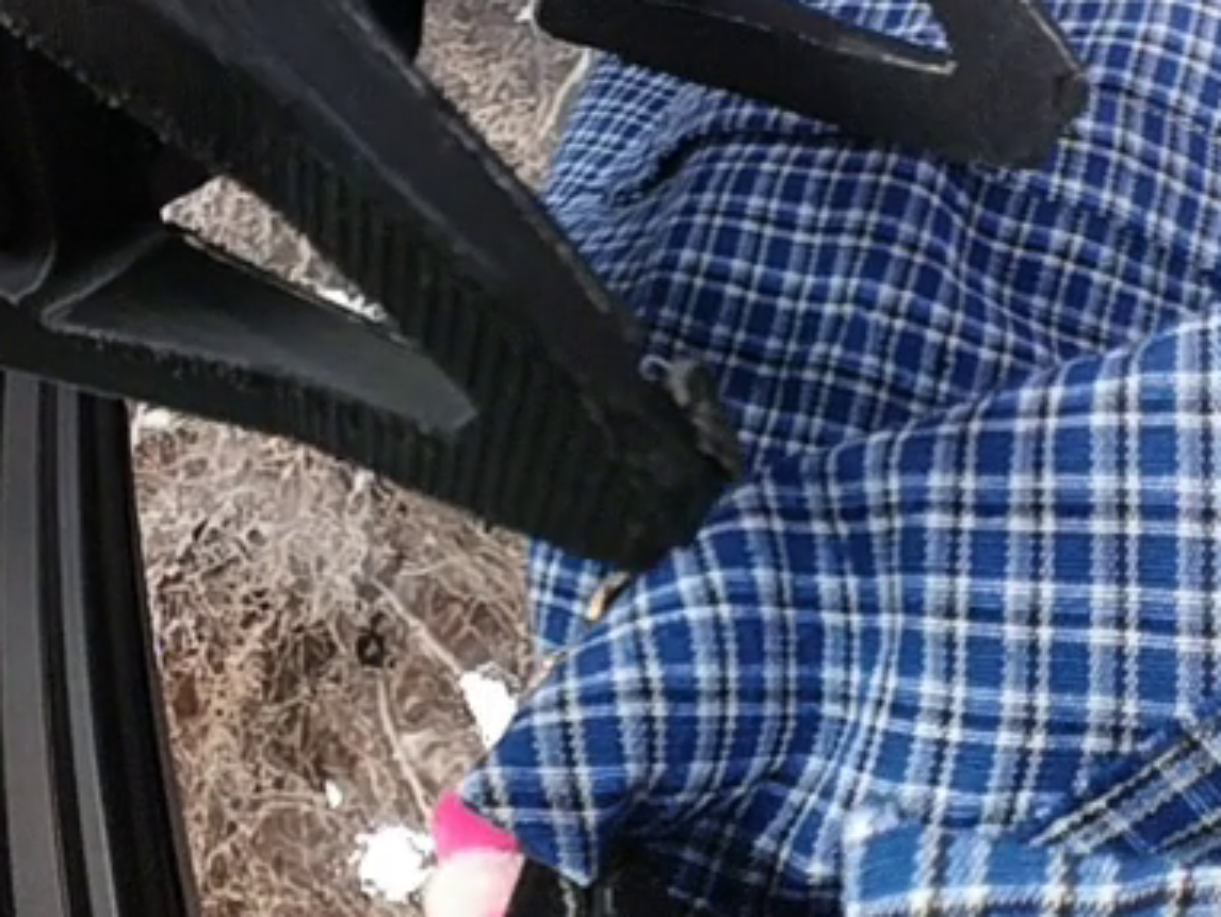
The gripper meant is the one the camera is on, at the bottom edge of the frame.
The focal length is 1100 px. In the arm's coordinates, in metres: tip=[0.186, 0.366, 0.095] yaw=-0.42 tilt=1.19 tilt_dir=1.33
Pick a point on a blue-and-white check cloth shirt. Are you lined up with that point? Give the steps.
Blue-and-white check cloth shirt: at (1046, 736)
Going straight down, the gripper lands at: (592, 887)
Offset right in the picture ~ 0.043 m
Offset up in the picture ~ 0.009 m
Picture right, in the arm's axes = (cos(yaw), sin(yaw)) = (cos(-0.42), sin(-0.42)) = (0.913, -0.408)
Picture up, in the arm's axes = (-sin(yaw), cos(yaw)) = (0.408, 0.913)
Move = offset right * picture right + offset up * picture up = 0.043 * (0.913, -0.408) + 0.009 * (0.408, 0.913) = (0.043, -0.009) m
Target = tip + move = (0.186, 0.366) + (0.043, -0.009) = (0.229, 0.357) m
Length of the move = sqrt(0.043**2 + (-0.009)**2) = 0.044 m
Lined up (within 0.02 m)? 0.044 >= 0.02, so no
